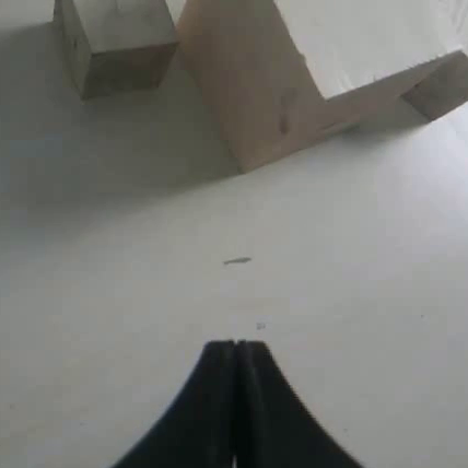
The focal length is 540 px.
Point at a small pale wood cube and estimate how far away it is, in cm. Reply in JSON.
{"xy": [119, 43], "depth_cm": 21.5}
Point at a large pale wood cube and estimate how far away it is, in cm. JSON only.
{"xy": [289, 71], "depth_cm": 20.4}
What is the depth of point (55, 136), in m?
0.24
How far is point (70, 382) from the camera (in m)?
0.22
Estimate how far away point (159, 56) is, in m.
0.23
